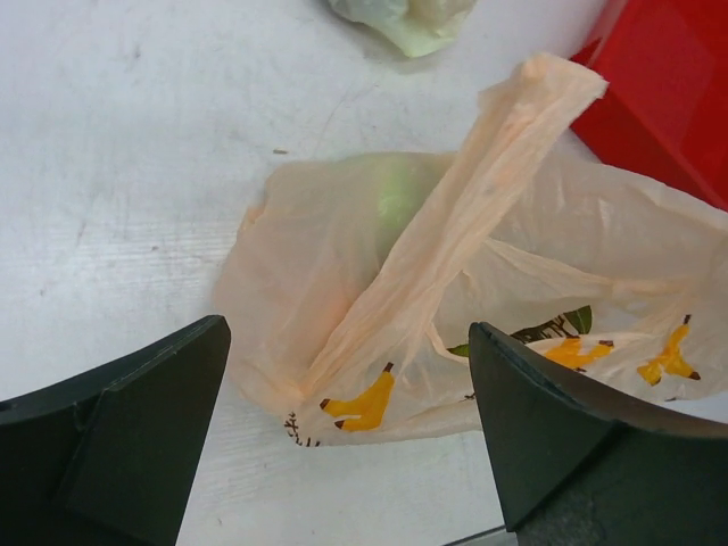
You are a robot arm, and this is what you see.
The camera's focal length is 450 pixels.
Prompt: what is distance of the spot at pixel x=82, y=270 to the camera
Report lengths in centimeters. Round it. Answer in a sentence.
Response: The camera is 30 cm from the spot at pixel x=82, y=270.

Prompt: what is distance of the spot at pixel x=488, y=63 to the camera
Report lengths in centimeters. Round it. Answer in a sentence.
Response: The camera is 46 cm from the spot at pixel x=488, y=63.

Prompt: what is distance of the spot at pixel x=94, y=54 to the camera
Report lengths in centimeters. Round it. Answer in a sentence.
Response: The camera is 32 cm from the spot at pixel x=94, y=54.

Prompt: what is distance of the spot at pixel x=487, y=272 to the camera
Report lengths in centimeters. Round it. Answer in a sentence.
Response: The camera is 28 cm from the spot at pixel x=487, y=272.

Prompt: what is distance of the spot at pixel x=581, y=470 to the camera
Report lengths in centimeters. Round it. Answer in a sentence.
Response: The camera is 7 cm from the spot at pixel x=581, y=470.

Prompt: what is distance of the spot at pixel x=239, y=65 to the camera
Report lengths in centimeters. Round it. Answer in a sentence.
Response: The camera is 36 cm from the spot at pixel x=239, y=65.

